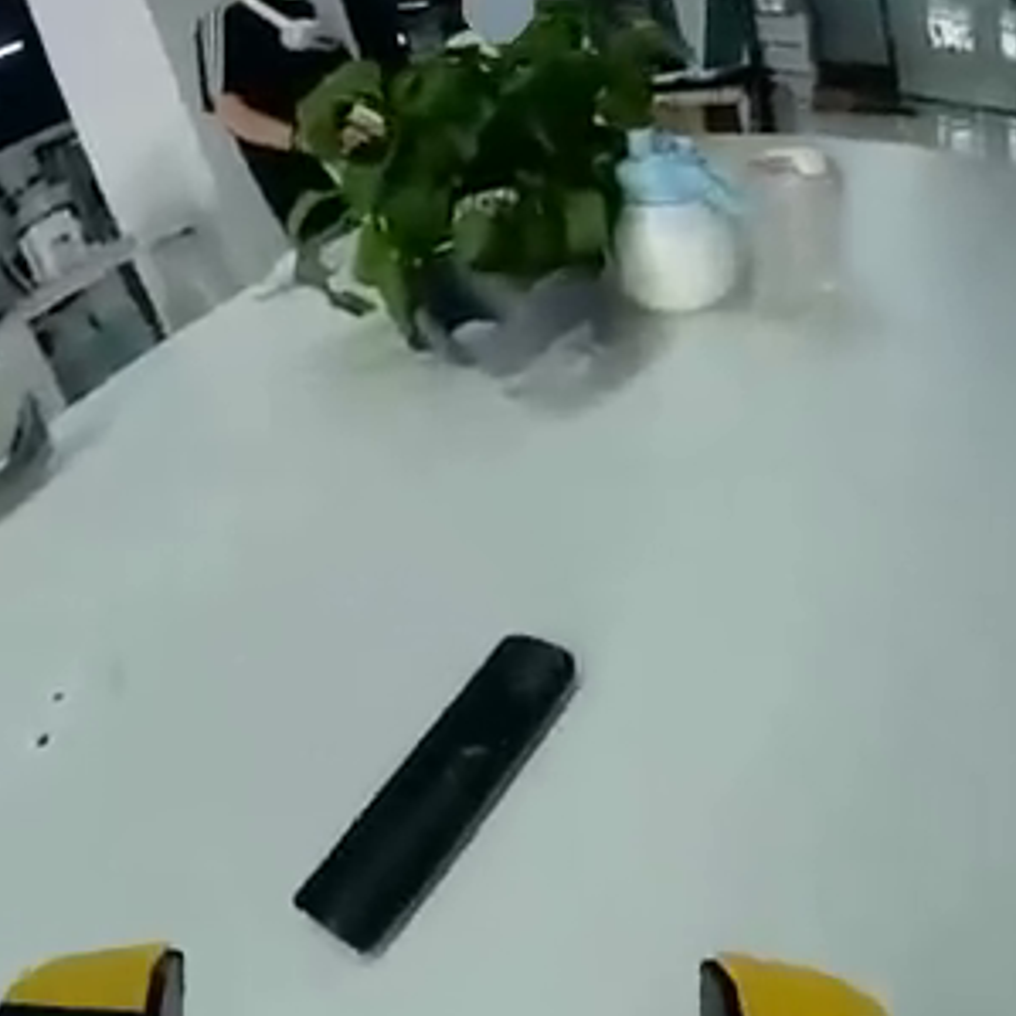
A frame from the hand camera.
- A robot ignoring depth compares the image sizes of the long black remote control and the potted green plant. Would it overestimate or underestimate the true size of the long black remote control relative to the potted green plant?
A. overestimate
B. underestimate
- A
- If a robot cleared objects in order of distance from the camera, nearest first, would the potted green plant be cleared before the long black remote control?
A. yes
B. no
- B
